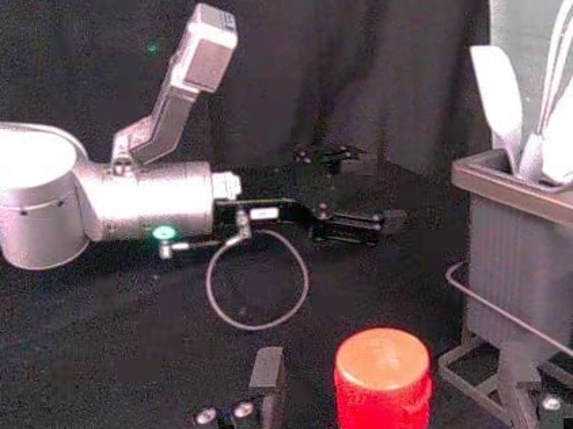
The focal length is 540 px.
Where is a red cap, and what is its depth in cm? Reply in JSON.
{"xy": [383, 388], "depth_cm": 15.5}
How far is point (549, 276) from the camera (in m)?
0.312
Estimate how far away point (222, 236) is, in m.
0.437
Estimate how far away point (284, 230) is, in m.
0.599
